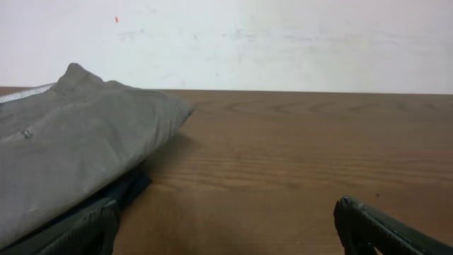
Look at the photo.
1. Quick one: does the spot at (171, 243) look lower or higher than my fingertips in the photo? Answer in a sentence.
In the photo, the spot at (171, 243) appears lower than the fingertips.
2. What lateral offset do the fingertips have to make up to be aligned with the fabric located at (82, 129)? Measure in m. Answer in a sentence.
To be in line with the fabric located at (82, 129), the fingertips should slide 0.148 meters to the left.
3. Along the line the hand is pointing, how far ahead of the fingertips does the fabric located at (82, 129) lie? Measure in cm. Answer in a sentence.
Projected onto the approach axis, the distance from the fingertips to the fabric located at (82, 129) comes to 13.6 centimeters.
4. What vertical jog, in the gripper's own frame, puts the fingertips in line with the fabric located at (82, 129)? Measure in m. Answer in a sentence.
The up/down offset of the fabric located at (82, 129) from the tool axis, in the end effector's frame, is 0.032 meters down.
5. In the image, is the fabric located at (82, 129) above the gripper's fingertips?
Yes.
